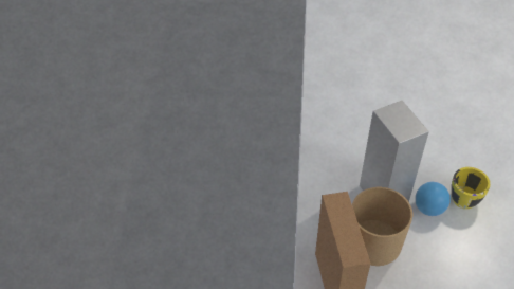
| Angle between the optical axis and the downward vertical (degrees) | 41 |
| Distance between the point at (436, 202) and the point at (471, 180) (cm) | 11.4 |
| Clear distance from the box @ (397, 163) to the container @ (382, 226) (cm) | 0.8 |
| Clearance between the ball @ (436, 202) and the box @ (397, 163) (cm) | 0.8 |
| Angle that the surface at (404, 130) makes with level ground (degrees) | 0 |
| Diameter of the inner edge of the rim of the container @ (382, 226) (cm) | 10.2 |
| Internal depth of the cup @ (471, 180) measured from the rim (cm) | 6.0 |
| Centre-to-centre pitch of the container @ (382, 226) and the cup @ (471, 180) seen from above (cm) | 21.3 |
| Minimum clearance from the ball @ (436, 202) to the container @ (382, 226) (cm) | 5.3 |
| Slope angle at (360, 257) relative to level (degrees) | 0 |
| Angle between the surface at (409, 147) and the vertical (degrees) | 0 |
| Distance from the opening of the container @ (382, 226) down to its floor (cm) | 9.8 |
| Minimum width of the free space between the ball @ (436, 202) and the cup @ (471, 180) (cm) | 0.9 |
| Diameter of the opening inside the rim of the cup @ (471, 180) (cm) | 6.1 |
